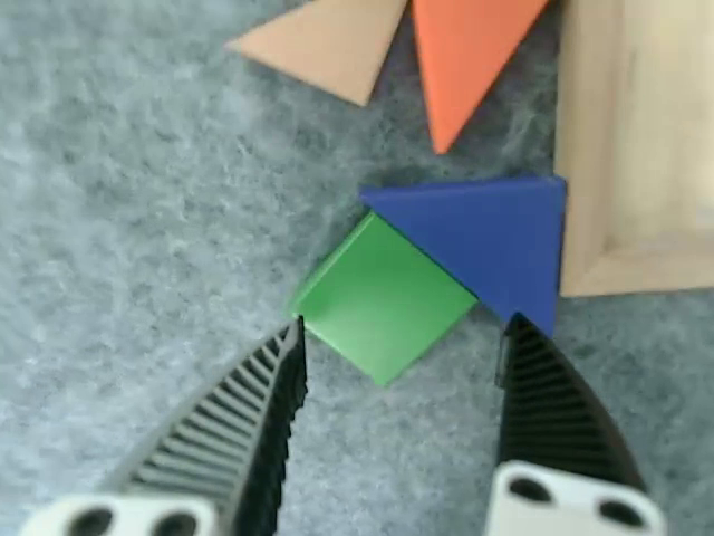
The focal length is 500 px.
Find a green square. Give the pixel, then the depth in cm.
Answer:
(385, 298), 12.9 cm

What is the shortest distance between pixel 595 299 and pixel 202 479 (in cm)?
11.1

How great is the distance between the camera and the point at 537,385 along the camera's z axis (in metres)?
0.10

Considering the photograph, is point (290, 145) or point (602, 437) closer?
point (602, 437)

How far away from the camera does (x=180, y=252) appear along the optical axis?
13.5cm

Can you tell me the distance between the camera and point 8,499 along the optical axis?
0.16 m

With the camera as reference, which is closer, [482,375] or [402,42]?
[402,42]

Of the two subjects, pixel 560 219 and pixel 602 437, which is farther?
pixel 560 219

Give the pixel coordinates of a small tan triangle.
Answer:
[324,45]

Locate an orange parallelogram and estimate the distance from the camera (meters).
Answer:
[469,50], 0.111 meters

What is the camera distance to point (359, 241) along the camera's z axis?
0.407 ft

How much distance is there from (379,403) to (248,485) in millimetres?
75

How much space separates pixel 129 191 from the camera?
0.427ft

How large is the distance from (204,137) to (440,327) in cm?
7.7

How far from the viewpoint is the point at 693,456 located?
0.512 feet

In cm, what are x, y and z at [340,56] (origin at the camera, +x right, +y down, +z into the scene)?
(-0.3, -4.7, 11.2)

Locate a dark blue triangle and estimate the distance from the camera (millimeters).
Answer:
(480, 240), 124 millimeters

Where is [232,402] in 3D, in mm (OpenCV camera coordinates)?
(-23, 25, 95)

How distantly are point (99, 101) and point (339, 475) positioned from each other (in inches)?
4.94

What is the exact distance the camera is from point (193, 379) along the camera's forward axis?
14.8cm

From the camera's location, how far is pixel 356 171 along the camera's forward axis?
128mm
